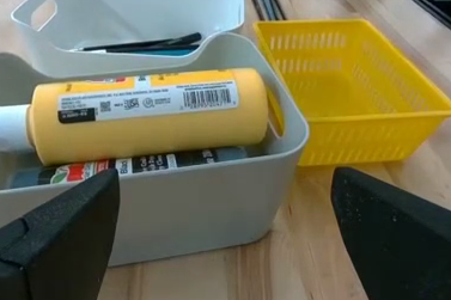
Q: What is the fingertip distance to the yellow bottle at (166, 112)? Measure in cm. Tell me briefly.
A: approx 11.6 cm
